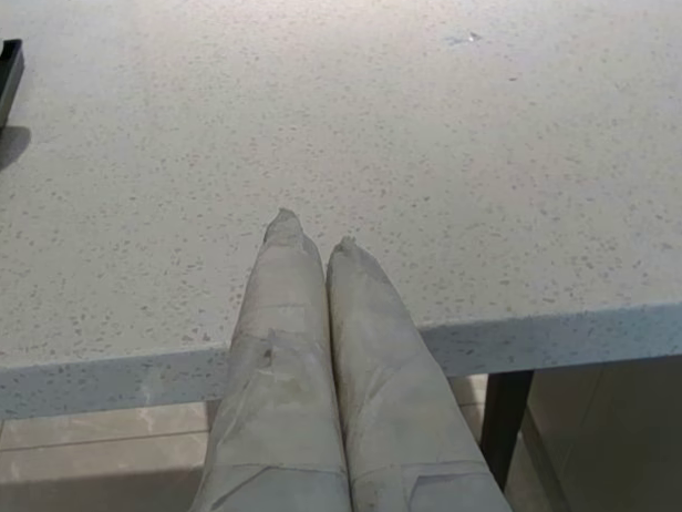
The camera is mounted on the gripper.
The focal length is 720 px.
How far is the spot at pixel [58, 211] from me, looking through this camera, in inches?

Maybe 15.6 inches.

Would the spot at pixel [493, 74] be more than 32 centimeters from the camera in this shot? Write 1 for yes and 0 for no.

1

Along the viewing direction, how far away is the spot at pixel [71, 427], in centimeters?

Close to 127.1 centimeters.

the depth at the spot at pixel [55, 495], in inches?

45.5 inches, roughly.

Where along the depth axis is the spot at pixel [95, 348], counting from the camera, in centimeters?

About 31.3 centimeters from the camera.

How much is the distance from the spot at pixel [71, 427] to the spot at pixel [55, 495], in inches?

That's roughly 5.8 inches.

